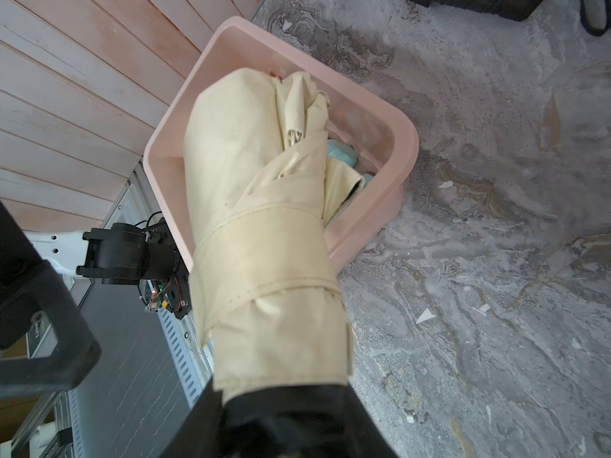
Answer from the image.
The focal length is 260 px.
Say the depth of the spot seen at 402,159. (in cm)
17.8 centimetres
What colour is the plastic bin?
Light pink
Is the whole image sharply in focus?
No, the nearest parts at the bottom edge look blurry.
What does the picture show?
A gripper holds a folded cream fabric item, which looks like an umbrella, over a pink plastic bin on a grey marbled surface, with robotic parts at the left.
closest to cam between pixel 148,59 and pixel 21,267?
Pixel 21,267
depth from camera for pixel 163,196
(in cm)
29.6 centimetres
